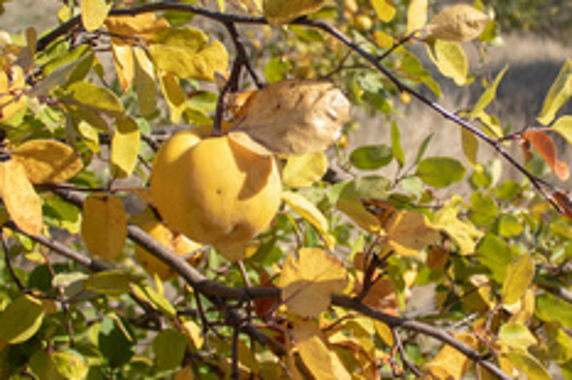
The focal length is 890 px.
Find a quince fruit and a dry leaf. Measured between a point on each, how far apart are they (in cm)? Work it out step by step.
Quince fruit: pixel (214, 187), depth: about 47.2 cm
Dry leaf: pixel (295, 116), depth: about 49.0 cm
Offset in the image plane: about 5.6 cm
Depth offset = 49.0 - 47.2 = 1.8 cm
Straight-line distance = sqrt(offset in the image plane^2 + depth offset^2) = sqrt(5.6^2 + 1.8^2) = 5.9 cm
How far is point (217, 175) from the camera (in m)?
0.472
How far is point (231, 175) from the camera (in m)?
0.473
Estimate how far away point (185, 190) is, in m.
0.478
